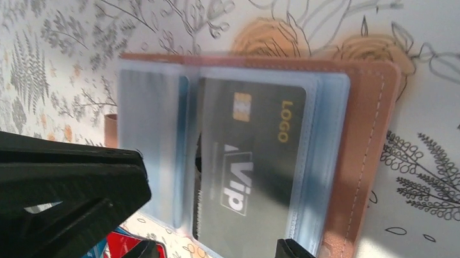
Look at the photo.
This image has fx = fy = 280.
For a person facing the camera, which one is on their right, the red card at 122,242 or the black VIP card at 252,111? The red card
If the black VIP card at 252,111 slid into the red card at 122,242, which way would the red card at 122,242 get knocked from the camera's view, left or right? Left
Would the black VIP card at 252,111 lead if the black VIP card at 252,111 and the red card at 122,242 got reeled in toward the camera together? Yes
